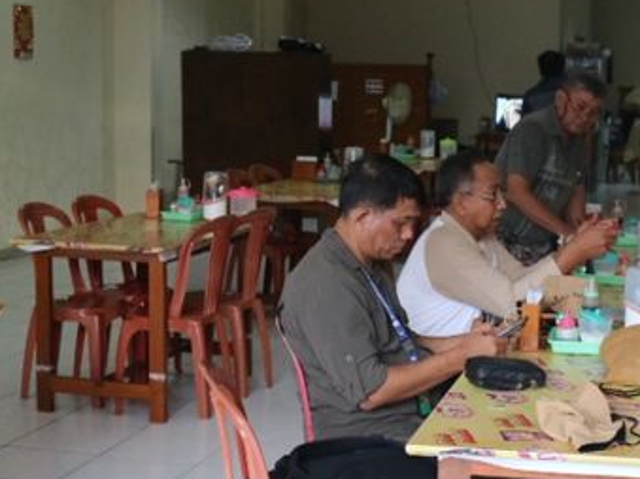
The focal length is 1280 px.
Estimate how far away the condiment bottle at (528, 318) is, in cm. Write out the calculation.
Opposite edges: (530, 291), (528, 353)
Physical size ~ 15.8 cm
Size in the image = sqrt((530 - 528)**2 + (353 - 291)**2) = 62 px
Depth = focal length * physical size / size in the image = 1280 * 15.8 / 62 = 326.2 cm
